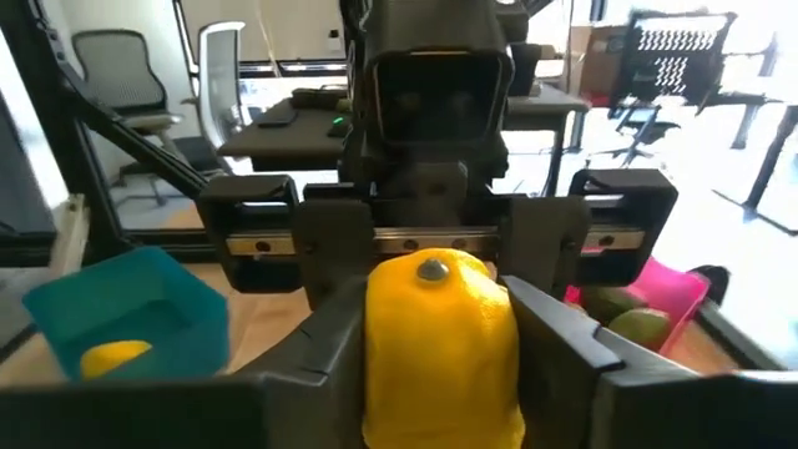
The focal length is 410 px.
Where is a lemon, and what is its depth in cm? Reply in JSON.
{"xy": [442, 331], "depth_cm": 8.2}
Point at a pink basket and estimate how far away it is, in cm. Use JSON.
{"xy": [671, 288], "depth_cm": 42.5}
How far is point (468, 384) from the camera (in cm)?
8.1
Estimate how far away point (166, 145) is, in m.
1.85
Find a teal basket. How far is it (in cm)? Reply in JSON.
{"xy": [134, 298], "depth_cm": 46.8}
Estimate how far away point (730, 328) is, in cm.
41.5
